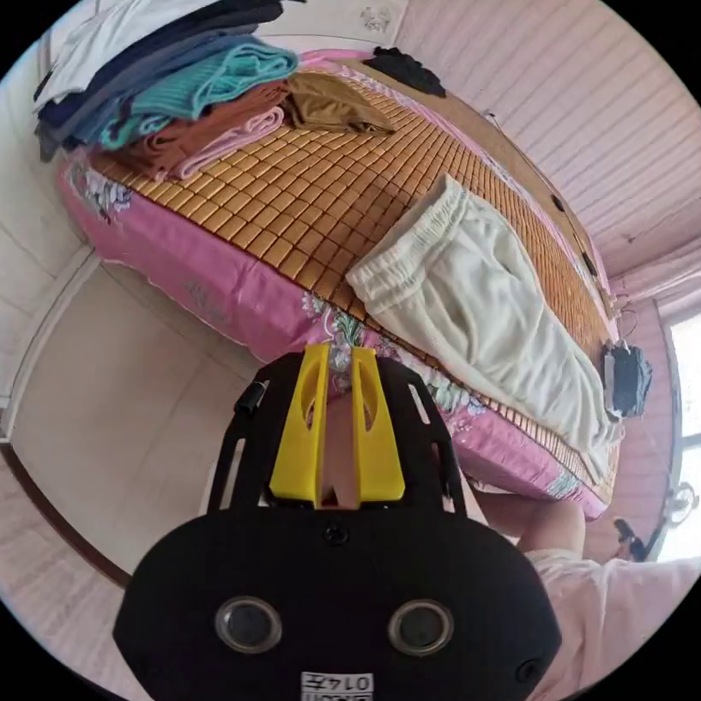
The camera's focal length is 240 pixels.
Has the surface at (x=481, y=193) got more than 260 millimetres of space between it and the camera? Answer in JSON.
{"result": true}

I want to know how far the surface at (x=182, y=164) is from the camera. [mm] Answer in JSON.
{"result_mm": 232}

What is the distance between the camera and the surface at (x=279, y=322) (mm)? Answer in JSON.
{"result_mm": 297}

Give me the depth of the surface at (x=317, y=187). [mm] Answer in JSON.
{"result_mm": 327}

